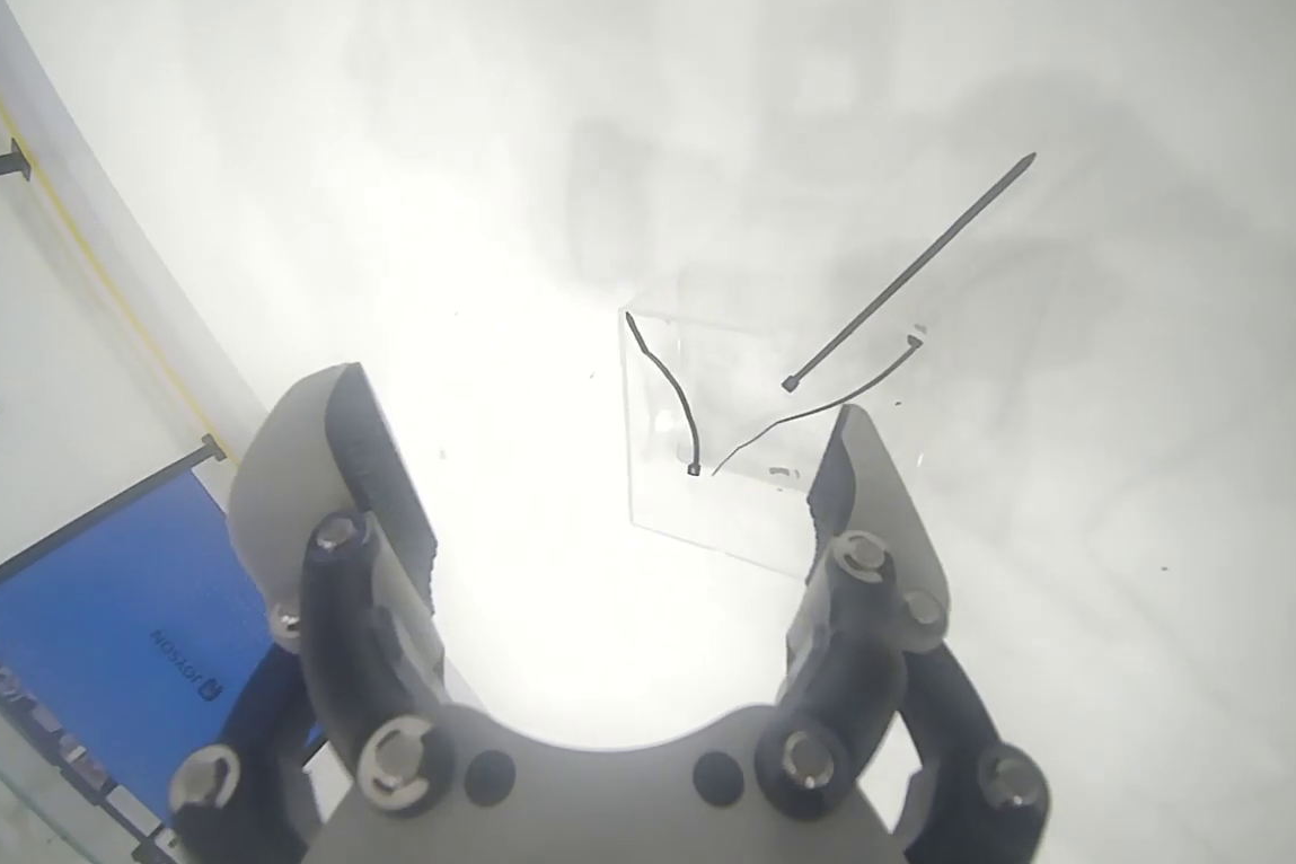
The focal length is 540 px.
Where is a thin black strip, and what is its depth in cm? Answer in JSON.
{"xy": [793, 380], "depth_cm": 19.6}
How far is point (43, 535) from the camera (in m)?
2.047
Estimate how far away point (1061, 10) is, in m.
0.116
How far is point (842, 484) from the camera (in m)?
0.108
